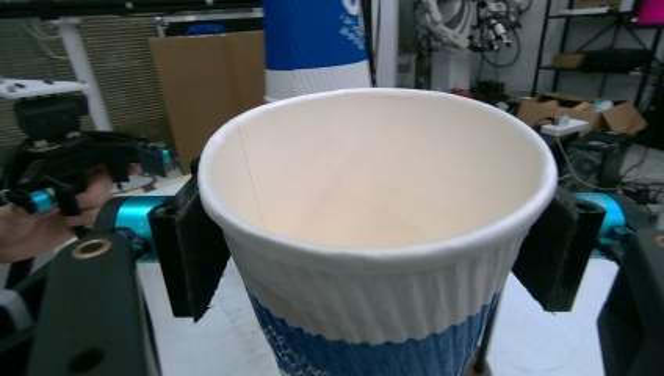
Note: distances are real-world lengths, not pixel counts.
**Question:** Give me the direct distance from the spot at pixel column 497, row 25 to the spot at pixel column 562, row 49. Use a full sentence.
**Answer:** The distance of the spot at pixel column 497, row 25 from the spot at pixel column 562, row 49 is about 0.70m.

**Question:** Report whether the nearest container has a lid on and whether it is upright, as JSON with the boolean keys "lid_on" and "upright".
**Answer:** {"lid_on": false, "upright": true}

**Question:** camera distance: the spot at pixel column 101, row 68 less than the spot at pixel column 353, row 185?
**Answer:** No

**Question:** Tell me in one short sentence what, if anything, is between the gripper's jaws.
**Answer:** A white and blue ribbed paper cup is between the gripper's black jaws.

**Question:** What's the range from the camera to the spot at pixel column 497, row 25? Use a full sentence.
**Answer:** The depth of the spot at pixel column 497, row 25 is 2.74m.

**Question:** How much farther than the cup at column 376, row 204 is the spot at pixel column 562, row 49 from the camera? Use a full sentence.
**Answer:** Taking the cup at column 376, row 204 as the reference, the spot at pixel column 562, row 49 is farther away by 2.81m.

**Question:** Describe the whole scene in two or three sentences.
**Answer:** A paper cup with a white rim and a blue lower band fills the middle of the view, with black gripper parts on both sides of it. Behind it are another blue and white object and a large brown cardboard panel or box. The background looks like a workshop or lab, with a hand at the left, robotic equipment, a dark shelf and an open cardboard box at the right.

